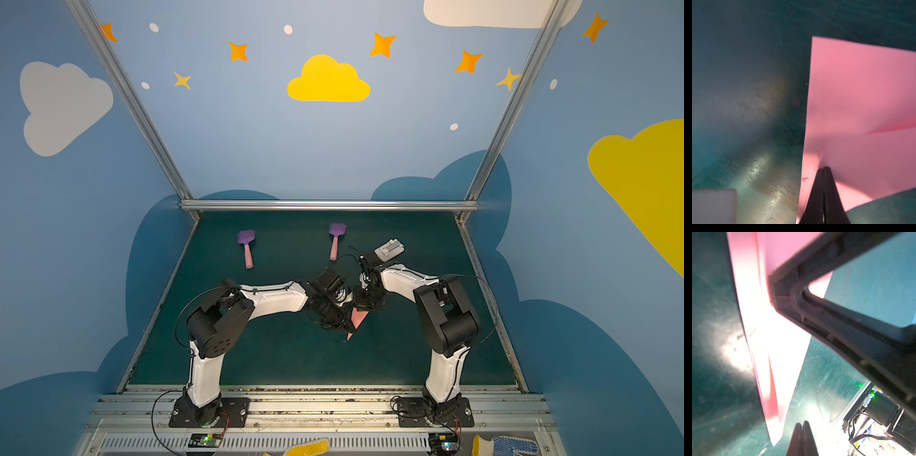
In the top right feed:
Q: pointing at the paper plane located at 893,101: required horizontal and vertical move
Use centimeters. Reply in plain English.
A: Adjust 3.5 cm right and 6.2 cm up.
